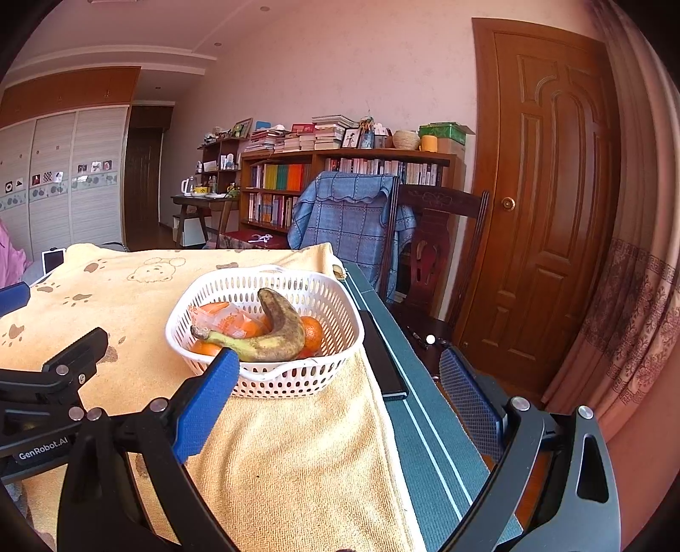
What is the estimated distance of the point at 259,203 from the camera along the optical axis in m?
1.93

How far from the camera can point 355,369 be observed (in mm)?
249

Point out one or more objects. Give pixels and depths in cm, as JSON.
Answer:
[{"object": "blue blanket", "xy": [349, 221], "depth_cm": 120.2}, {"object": "basket", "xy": [298, 382], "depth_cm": 19.1}, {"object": "green table strip", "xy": [429, 425], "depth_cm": 20.4}, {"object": "wooden door", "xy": [548, 191], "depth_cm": 89.8}]

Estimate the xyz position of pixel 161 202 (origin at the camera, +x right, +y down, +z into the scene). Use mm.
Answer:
(-3483, -1508, 4176)

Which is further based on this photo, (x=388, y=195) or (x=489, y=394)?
(x=388, y=195)

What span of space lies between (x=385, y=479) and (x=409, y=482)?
0.080ft

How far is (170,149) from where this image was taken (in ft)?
11.96

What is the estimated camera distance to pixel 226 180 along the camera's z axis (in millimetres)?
2350

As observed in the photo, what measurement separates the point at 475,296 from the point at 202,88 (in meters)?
4.25

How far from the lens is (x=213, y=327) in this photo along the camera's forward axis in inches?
8.15

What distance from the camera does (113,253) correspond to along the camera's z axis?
442 millimetres

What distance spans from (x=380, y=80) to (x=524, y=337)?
1.71m

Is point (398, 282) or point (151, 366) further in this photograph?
point (398, 282)

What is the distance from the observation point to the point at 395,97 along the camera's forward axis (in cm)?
124.2

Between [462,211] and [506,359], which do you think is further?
[506,359]

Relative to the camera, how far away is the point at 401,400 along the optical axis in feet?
0.77

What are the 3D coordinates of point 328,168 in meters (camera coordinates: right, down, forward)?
(-0.050, -0.654, 1.468)

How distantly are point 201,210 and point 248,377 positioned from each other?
3233mm
